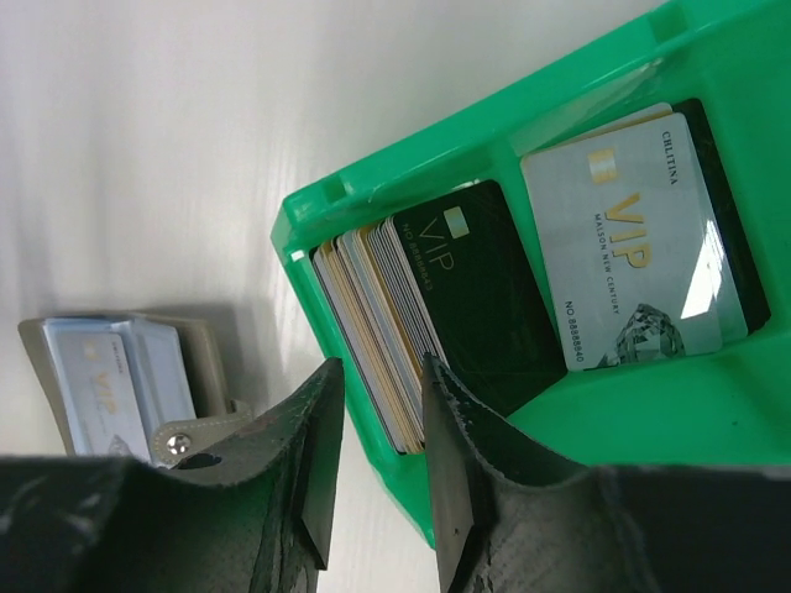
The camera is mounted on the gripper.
### If you extend the line from the black card located at (x=476, y=297) through the silver card located at (x=637, y=241) beyond the silver card located at (x=637, y=241), does it keep heading right or left horizontally? Answer in JSON.
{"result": "right"}

### A mislabeled point sits on the silver card located at (x=637, y=241) although it was supposed to mark the black card located at (x=476, y=297). Is the mistake an offset to the right or left? Answer in JSON.
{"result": "right"}

